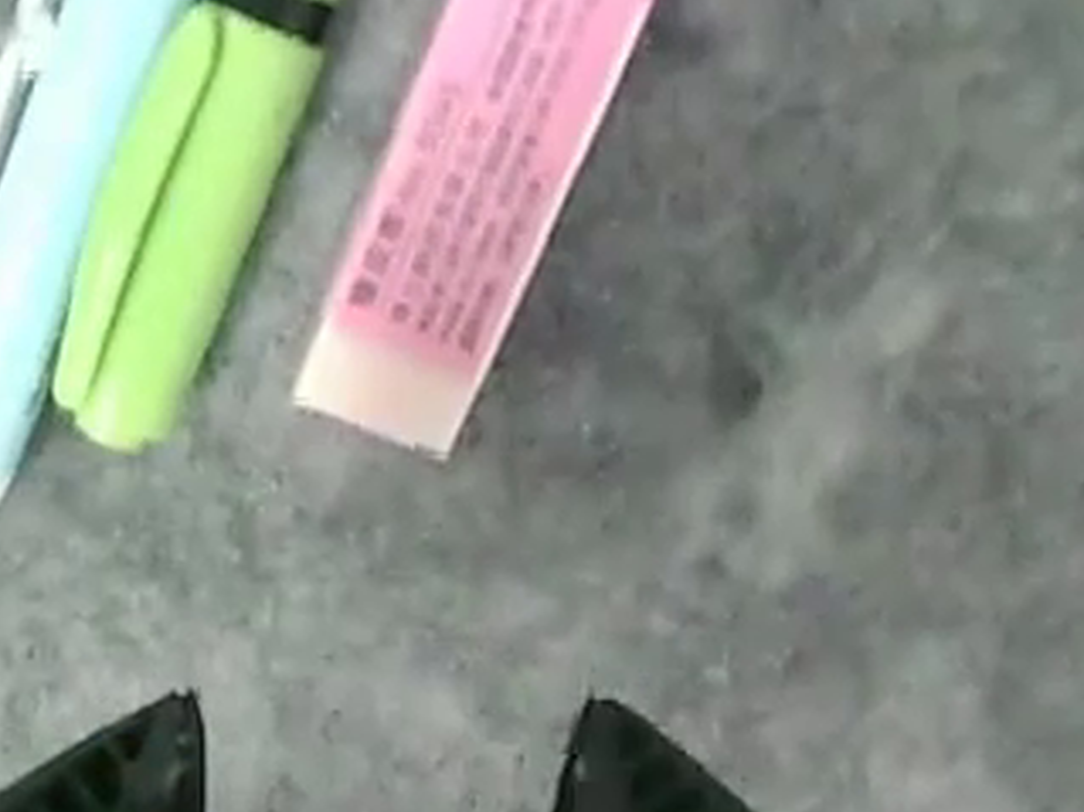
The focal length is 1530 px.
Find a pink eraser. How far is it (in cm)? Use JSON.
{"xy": [518, 73], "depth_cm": 13.2}
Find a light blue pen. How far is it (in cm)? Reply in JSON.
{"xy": [52, 205], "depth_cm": 14.4}
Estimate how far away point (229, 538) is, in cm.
15.8
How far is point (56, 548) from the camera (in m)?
0.159
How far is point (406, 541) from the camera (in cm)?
15.8
